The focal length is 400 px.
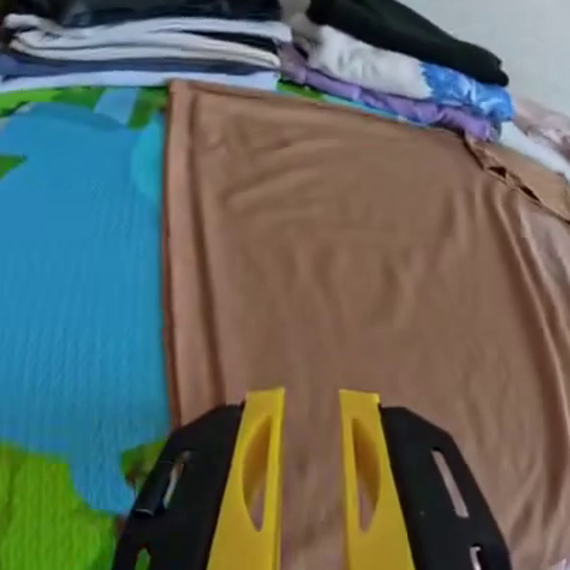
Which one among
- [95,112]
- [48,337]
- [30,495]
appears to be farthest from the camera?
[95,112]

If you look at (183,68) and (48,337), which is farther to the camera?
(183,68)

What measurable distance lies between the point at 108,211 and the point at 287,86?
16.52 inches

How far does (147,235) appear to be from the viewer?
1.049 ft

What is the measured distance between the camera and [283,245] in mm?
346

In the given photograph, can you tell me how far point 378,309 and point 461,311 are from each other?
0.092 metres

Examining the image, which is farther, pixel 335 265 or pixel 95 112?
pixel 95 112

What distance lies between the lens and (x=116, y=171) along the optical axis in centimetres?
36.8

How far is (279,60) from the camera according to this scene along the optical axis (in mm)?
529

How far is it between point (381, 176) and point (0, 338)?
0.430m

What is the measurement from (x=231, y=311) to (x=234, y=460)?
0.199 meters

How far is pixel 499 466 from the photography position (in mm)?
253

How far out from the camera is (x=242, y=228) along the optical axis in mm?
346

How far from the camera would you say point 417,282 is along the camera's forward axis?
0.362 m

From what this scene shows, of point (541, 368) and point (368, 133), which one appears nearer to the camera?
point (541, 368)

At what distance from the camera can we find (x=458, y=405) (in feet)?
0.919

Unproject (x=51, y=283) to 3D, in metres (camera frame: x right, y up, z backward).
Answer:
(-0.166, 0.009, -0.264)

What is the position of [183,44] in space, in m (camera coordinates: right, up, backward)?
(-0.134, 0.318, -0.480)

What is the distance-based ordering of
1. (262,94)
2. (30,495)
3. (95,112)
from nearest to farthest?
(30,495) < (95,112) < (262,94)

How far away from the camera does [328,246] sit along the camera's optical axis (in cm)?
36.1

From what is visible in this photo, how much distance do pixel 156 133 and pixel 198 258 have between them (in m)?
0.209

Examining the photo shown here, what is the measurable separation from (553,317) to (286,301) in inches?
12.36

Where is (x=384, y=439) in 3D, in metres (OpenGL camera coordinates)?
(0.024, -0.037, -0.091)
